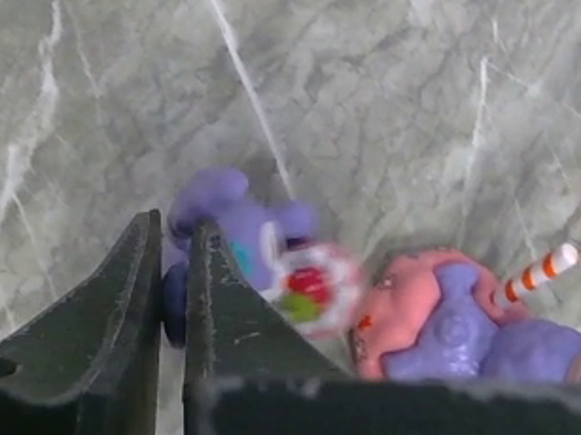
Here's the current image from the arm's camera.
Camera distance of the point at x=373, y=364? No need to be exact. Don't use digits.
Twenty-three centimetres.
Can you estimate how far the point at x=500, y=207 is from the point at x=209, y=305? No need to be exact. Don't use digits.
Nineteen centimetres.
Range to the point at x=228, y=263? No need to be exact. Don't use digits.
Twelve centimetres.
